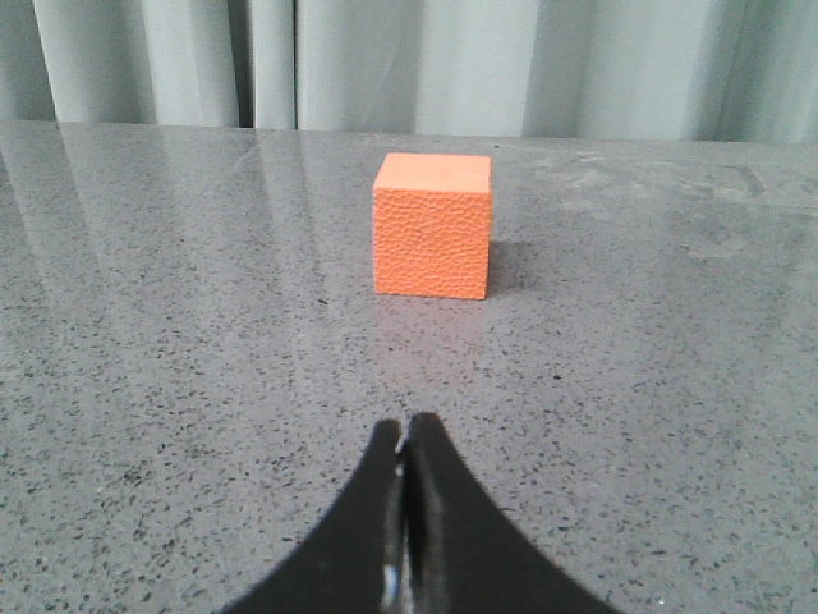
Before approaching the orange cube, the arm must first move 0.9 cm right and 0.6 cm up.
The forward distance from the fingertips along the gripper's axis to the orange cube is 20.6 cm.
